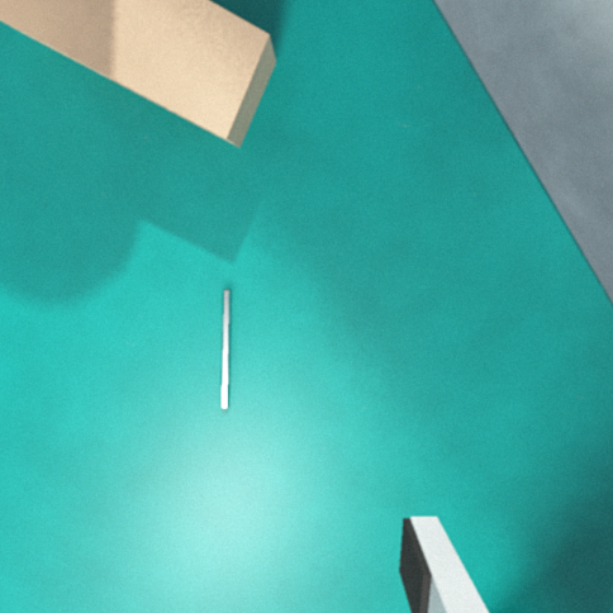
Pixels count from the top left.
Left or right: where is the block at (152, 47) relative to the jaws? Left.
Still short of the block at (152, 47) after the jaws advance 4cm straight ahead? Yes.
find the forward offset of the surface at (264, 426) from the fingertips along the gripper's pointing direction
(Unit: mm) 131mm.
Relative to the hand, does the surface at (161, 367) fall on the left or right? Left.
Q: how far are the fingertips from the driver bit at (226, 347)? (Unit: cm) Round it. 13cm.
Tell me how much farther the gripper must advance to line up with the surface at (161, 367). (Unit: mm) 131mm.
